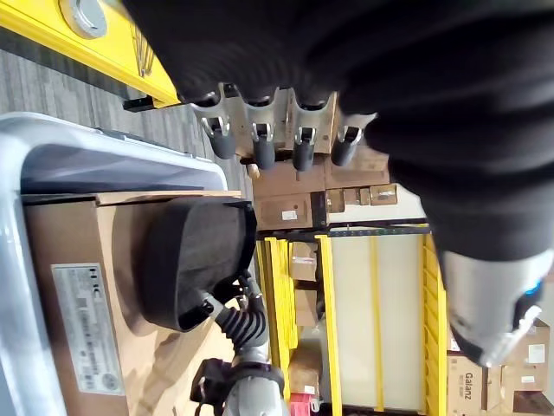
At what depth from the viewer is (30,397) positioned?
20.3 cm

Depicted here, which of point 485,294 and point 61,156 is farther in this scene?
point 61,156

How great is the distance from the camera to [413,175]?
0.280 ft

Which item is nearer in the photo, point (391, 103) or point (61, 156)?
point (391, 103)

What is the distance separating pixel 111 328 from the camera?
0.22 metres

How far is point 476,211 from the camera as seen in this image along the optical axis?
0.08 metres

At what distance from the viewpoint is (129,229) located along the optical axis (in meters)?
0.23

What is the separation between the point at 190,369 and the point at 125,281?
6.85 inches

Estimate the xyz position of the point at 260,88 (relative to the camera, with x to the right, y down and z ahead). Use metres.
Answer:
(-0.007, -0.043, 0.089)

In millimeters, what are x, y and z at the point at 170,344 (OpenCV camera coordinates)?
(-121, 131, 294)

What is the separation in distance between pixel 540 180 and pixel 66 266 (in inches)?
10.84

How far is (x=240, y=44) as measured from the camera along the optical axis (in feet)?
0.24

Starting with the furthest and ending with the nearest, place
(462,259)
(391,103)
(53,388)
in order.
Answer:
(53,388)
(462,259)
(391,103)

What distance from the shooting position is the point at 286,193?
167.1 cm

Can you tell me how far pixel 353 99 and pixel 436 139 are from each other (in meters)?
0.02

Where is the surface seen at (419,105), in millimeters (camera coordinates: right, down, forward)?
(33, -29, 67)

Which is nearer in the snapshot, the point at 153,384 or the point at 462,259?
the point at 462,259

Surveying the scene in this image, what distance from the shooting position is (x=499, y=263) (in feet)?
0.28

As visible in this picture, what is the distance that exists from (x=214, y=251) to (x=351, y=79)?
14.66 inches

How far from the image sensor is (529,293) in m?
0.09

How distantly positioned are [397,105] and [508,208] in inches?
1.61

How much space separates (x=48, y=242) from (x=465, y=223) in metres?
0.27

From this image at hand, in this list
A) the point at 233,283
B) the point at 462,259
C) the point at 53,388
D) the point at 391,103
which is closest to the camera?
the point at 391,103
